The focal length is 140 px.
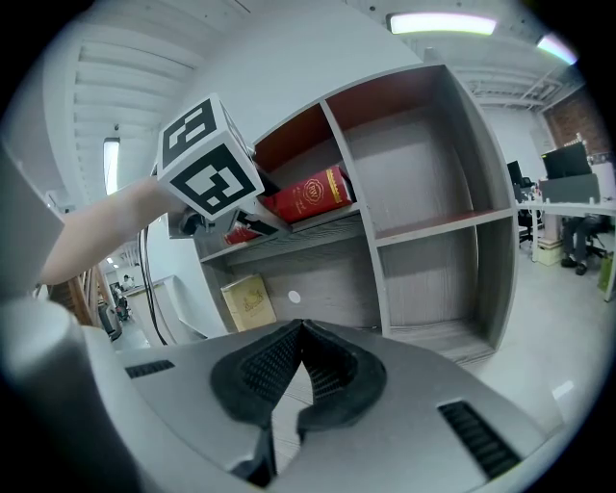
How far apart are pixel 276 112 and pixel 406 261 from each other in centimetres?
59.3

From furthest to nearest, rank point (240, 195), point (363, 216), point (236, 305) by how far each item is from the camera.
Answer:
point (236, 305) → point (363, 216) → point (240, 195)

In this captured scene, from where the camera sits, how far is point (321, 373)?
0.077 meters

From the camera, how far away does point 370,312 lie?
1.240ft

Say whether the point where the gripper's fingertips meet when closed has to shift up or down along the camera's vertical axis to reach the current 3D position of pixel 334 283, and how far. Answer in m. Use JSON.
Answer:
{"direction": "down", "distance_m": 0.055}

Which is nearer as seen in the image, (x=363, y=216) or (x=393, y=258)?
(x=363, y=216)

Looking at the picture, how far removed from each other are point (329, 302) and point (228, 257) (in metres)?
0.464

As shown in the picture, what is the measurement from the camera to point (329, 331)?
0.086 meters

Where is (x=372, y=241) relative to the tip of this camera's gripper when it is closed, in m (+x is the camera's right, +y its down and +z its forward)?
(0.106, -0.061, 0.108)

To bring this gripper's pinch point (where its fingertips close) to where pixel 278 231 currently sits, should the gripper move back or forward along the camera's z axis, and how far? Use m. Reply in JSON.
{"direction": "forward", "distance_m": 0.112}

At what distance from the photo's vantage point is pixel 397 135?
25.3cm

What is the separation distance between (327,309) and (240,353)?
1.394 feet

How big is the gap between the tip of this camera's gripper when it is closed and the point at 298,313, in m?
0.443

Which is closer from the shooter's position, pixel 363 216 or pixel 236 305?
pixel 363 216

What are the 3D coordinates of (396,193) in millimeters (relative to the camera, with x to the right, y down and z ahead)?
(198, -120, 288)

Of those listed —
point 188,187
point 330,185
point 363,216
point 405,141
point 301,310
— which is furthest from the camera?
point 301,310

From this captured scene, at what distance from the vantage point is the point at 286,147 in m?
0.319

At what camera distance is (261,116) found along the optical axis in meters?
0.401

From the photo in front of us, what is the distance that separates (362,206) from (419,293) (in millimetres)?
285

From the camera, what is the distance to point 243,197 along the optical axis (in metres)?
0.122

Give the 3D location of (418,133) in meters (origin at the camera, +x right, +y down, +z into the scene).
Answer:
(0.247, -0.254, 0.230)

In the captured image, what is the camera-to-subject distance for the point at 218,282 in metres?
0.551

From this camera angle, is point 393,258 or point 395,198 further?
point 393,258

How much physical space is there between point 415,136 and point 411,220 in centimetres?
19.7

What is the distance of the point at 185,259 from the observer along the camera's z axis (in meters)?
0.879

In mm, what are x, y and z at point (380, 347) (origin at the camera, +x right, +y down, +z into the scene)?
(39, 54, 64)

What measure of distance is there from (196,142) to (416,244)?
399 millimetres
